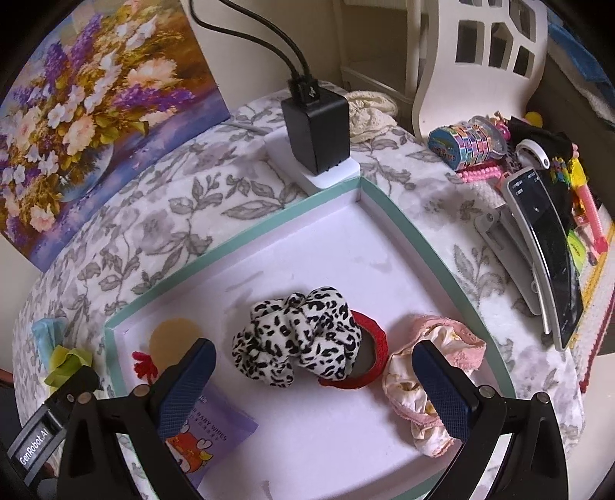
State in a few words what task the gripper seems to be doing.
Picking up or sorting small items in a tray
what depth is pixel (323, 128) at
Answer in inches. Digits only.
5.8
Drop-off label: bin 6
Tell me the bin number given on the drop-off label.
The drop-off label gives bin 6.
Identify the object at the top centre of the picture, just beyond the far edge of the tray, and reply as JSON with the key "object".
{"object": "black power adapter"}
Which is farther from the spot the photo was taken from, the white power strip at (339, 176) or the purple wipes pack at (210, 435)?
white power strip
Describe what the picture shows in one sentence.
A gripper with two dark pads reaches over a white tray with a green rim that holds scrunchies, a purple packet and other small items, on a table with a floral cloth.
